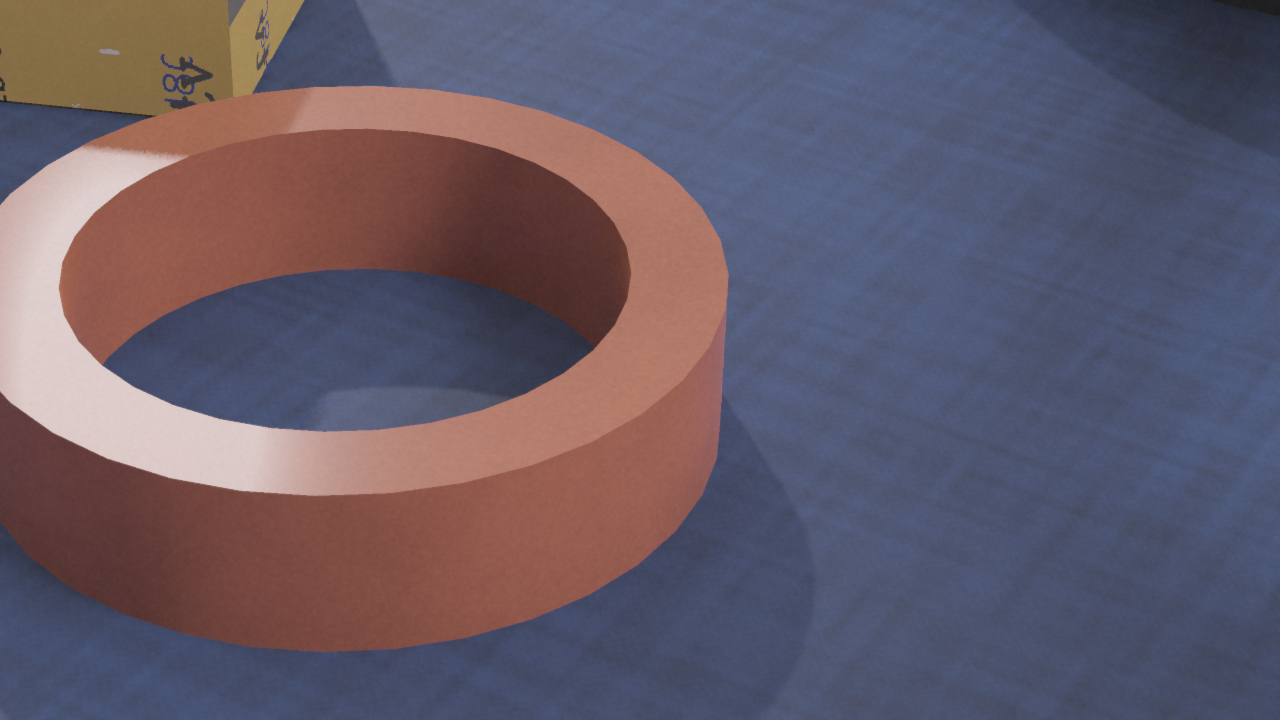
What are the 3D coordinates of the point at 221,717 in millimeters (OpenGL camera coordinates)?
(-50, -43, -328)

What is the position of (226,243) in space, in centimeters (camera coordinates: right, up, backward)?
(-6.1, 1.7, -40.2)

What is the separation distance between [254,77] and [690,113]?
2.86 inches

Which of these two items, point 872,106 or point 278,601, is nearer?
point 278,601

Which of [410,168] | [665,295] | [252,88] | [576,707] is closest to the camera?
[576,707]

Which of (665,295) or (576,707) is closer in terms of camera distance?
(576,707)

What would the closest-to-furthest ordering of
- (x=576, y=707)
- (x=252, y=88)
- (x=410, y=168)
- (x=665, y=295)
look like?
(x=576, y=707) < (x=665, y=295) < (x=410, y=168) < (x=252, y=88)

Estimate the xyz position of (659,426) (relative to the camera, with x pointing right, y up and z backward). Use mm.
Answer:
(2, -8, -346)

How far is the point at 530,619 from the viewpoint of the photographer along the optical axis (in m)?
0.345

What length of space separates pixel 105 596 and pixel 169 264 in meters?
0.068

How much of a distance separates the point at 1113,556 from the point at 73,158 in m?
0.155

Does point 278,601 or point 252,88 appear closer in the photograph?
point 278,601

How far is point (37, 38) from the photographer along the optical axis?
0.443 metres

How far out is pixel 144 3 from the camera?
1.431 ft

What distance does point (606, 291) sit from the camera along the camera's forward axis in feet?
1.270

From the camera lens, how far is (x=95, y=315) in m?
0.383

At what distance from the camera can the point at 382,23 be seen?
0.479 m

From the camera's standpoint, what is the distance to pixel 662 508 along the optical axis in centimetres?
35.5

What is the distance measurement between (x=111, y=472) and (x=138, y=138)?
79 millimetres

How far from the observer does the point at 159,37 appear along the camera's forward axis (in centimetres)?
43.9

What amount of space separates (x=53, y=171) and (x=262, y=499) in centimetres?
8.3

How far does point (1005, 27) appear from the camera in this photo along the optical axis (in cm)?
48.5

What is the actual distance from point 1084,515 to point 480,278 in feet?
0.325
